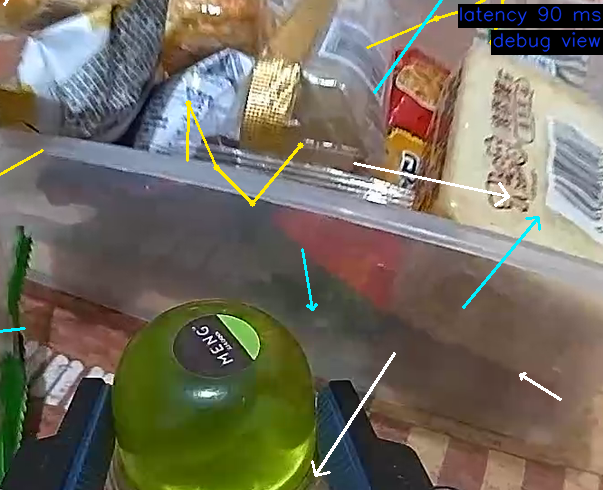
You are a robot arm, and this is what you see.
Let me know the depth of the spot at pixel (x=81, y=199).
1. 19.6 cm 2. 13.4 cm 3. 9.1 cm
2
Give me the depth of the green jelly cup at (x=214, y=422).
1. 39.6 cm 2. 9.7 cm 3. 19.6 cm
2
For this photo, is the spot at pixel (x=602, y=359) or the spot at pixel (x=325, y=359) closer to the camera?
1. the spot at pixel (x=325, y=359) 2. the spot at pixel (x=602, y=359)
2
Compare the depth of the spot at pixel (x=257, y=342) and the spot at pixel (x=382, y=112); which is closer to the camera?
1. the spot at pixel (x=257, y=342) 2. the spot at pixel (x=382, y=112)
1
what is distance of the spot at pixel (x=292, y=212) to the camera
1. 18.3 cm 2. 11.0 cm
2
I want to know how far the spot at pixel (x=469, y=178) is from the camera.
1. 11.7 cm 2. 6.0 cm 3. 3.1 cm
1
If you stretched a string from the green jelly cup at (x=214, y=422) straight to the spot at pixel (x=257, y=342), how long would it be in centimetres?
1.8 cm.
